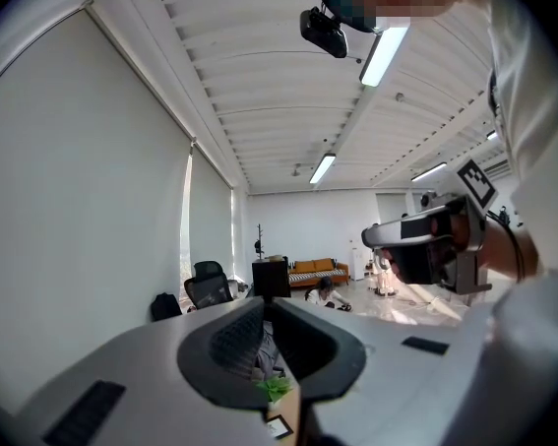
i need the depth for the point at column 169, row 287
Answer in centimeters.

112.7 centimeters

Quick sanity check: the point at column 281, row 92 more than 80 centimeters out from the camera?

yep

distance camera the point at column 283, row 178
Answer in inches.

159.9 inches

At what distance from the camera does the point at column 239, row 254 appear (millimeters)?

3262 millimeters

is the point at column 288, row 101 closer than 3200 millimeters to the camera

yep

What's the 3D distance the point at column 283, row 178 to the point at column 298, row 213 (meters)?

1.107 meters

